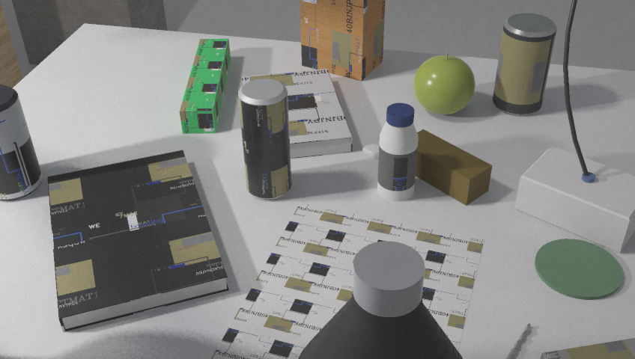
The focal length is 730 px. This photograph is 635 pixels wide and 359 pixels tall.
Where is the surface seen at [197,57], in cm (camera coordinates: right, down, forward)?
(-17.4, -17.7, 105.7)

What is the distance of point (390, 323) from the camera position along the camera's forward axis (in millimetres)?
307

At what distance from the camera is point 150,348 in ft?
2.204

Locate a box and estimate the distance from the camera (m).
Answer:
[205,87], 0.987 m

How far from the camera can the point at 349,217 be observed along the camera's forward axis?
0.817m

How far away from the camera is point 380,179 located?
0.836m

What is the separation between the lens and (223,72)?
1.041 metres

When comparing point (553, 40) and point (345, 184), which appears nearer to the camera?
point (345, 184)

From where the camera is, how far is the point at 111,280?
0.717 meters

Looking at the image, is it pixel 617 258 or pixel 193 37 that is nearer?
pixel 617 258

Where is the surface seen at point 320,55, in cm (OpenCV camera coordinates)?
(0.4, -18.3, 107.7)

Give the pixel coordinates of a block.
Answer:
(451,168)

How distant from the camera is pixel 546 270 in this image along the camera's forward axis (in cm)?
74.0

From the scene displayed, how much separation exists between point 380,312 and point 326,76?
0.754m

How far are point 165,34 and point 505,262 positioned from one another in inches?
27.88

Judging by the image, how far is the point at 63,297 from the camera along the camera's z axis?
699mm

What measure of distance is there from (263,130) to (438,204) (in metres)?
0.218

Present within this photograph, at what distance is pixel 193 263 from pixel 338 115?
0.311 meters

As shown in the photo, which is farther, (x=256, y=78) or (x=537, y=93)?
(x=256, y=78)

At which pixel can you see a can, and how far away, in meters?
(523,63), 0.933 meters
